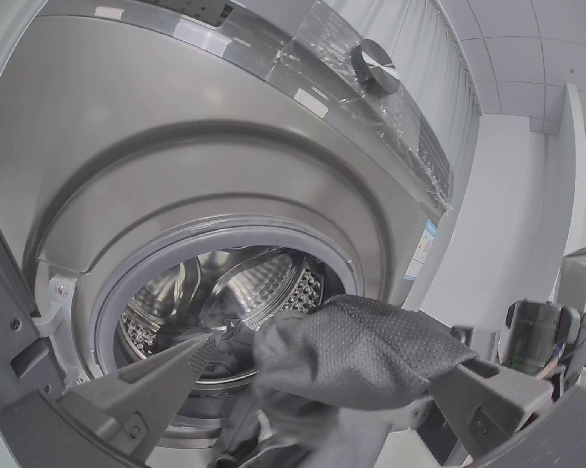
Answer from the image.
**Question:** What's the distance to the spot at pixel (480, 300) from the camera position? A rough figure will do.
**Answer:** 1551 millimetres

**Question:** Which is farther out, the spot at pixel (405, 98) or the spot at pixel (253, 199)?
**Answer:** the spot at pixel (405, 98)

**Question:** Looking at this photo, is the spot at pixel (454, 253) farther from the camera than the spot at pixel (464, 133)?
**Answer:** yes

